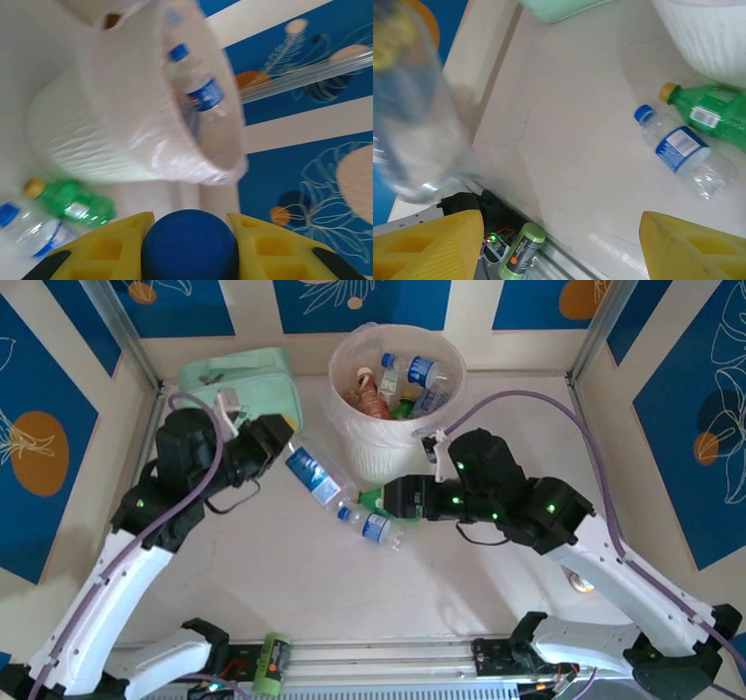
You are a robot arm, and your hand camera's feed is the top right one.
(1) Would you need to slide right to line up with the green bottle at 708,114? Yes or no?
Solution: Yes.
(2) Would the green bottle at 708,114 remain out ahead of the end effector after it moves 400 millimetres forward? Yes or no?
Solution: No.
